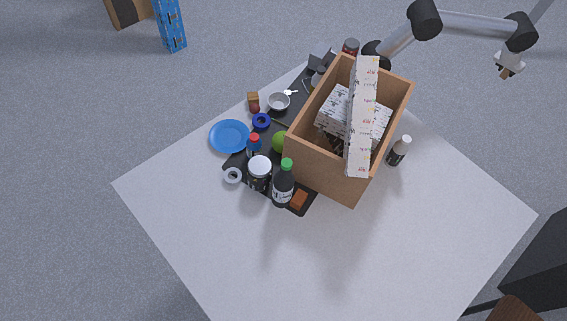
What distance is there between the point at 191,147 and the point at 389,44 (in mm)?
733

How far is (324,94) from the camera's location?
47.39 inches

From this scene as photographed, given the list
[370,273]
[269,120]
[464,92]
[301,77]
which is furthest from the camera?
[464,92]

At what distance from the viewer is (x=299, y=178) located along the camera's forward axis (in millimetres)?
1143

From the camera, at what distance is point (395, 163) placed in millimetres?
1189

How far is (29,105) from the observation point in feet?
7.05

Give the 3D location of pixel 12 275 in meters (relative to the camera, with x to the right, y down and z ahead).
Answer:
(-1.249, 0.531, 1.674)

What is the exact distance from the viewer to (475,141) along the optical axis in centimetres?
224.8

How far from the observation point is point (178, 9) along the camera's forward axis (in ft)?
7.28

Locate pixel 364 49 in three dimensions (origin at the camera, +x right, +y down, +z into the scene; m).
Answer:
(0.281, -0.386, 1.259)

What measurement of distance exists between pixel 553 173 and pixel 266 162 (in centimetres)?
199.4

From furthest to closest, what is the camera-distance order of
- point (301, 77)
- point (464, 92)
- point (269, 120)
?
point (464, 92)
point (301, 77)
point (269, 120)

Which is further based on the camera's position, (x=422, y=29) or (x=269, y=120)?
(x=269, y=120)

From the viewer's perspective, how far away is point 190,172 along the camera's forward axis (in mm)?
1161

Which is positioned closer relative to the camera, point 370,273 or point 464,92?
point 370,273

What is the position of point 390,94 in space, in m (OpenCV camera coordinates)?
(0.351, -0.216, 1.190)

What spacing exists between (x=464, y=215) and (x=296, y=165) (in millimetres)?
562

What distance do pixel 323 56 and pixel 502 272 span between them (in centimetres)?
144.1

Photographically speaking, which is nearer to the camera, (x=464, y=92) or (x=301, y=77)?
(x=301, y=77)

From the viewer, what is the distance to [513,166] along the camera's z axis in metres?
2.17

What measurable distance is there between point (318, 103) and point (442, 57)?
1.85m

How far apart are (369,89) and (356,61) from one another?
0.08 meters

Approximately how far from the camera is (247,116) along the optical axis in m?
1.29
